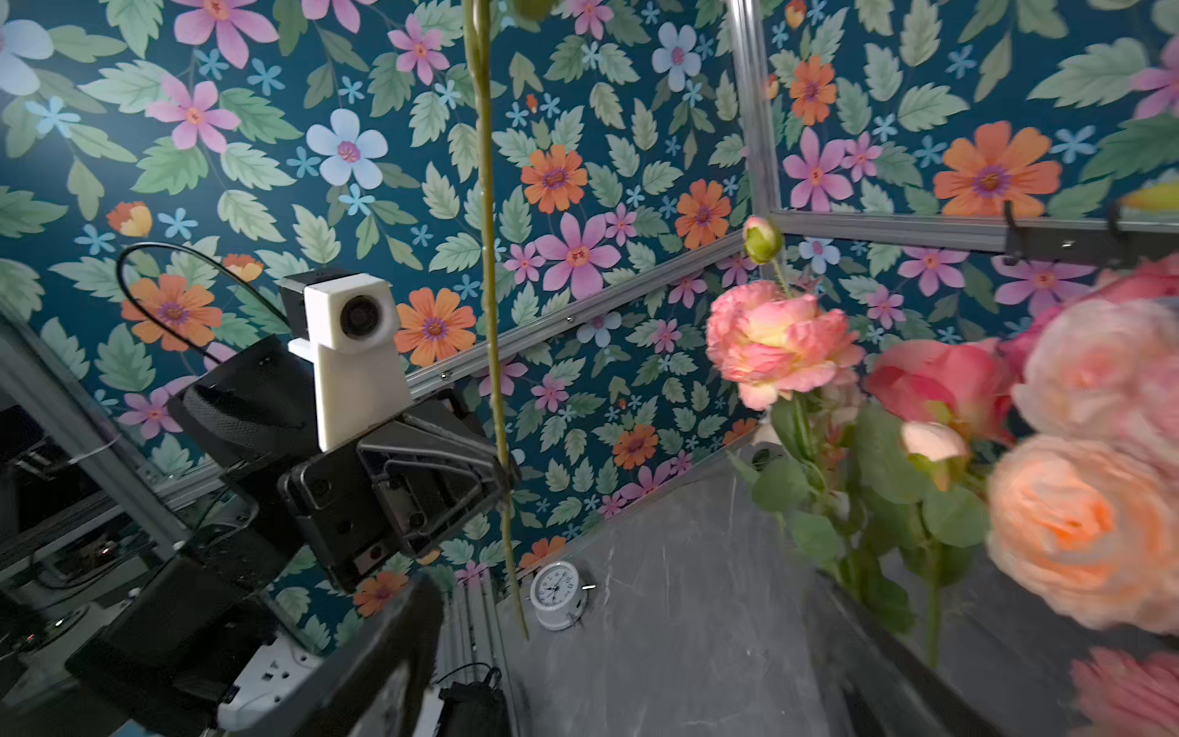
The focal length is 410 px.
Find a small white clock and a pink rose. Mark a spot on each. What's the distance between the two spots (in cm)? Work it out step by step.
Small white clock: at (559, 594), depth ≈ 65.5 cm
Pink rose: at (923, 372), depth ≈ 25.5 cm
Difference in the image plane ≈ 43.6 cm
Depth difference = 65.5 − 25.5 = 40.0 cm
Distance = √(difference in the image plane² + depth difference²) = √(43.6² + 40.0²) = 59.2 cm
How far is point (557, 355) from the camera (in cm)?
73.3
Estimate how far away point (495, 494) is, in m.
0.19
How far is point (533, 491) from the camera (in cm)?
79.2
